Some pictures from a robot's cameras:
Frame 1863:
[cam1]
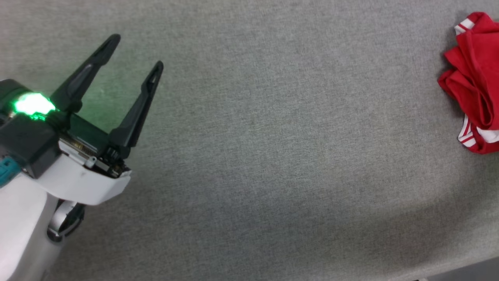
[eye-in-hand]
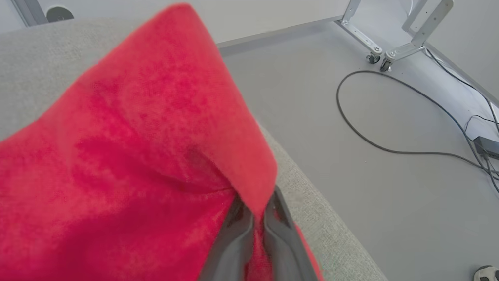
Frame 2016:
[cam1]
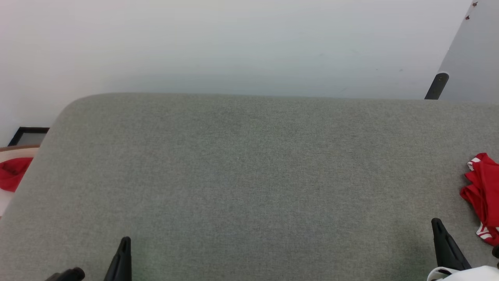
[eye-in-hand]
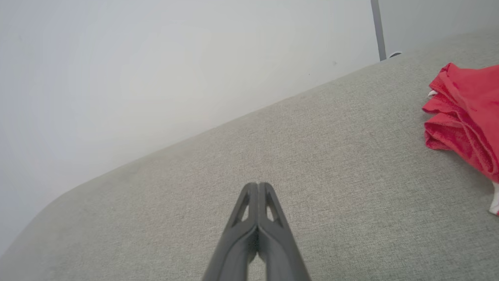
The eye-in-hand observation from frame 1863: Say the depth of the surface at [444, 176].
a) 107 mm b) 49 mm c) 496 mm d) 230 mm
c
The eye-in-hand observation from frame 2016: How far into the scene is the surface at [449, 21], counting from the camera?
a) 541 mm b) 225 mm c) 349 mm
a
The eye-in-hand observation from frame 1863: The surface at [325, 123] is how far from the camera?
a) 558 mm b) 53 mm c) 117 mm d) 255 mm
a
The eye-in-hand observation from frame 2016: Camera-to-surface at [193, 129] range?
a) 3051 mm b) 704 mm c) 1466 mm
b
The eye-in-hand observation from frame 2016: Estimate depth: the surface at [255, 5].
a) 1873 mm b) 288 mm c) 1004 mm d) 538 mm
d
